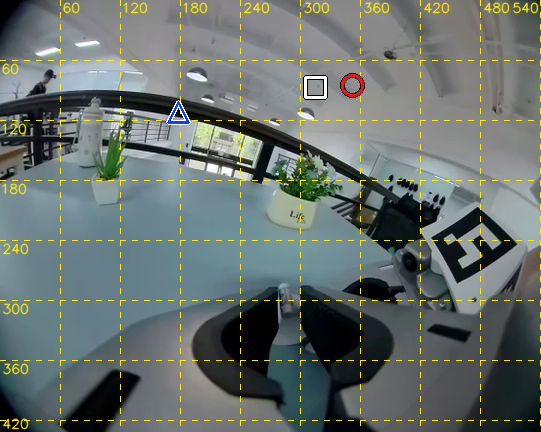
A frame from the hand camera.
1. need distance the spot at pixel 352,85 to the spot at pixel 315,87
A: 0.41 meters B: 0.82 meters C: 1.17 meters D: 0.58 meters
C
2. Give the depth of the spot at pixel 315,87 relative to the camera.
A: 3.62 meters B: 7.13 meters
A
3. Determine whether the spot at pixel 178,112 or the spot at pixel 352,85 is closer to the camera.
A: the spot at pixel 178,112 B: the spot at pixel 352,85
A
